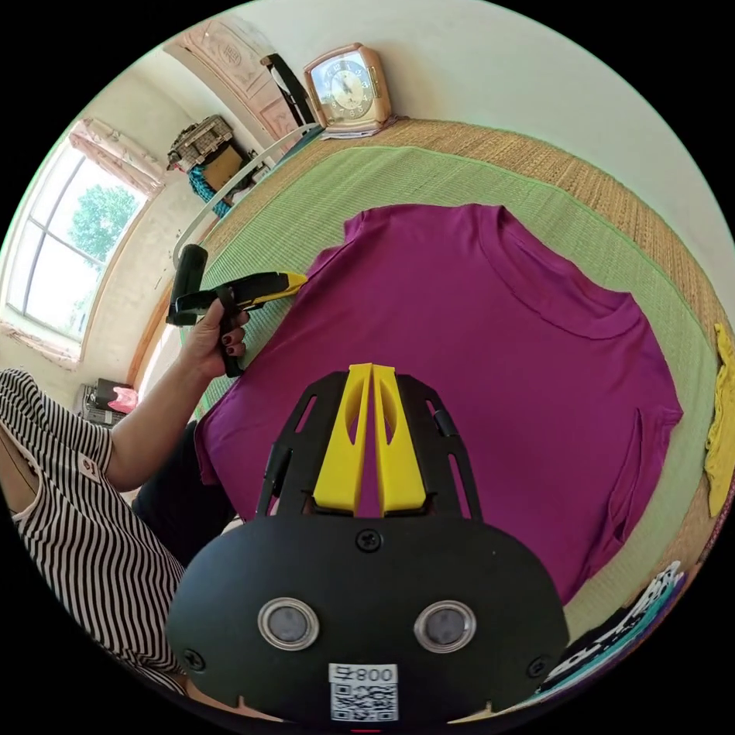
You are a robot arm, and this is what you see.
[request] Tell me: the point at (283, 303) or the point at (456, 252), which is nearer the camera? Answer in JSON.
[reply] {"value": "point at (456, 252)"}
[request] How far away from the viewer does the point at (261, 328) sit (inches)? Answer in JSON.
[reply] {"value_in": 10.8}
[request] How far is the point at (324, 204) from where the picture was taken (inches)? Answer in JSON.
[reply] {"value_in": 12.9}
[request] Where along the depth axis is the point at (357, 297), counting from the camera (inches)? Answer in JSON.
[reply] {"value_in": 9.4}
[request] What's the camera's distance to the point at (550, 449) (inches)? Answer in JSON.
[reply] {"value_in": 5.3}
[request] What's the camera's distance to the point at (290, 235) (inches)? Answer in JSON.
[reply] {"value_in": 13.2}
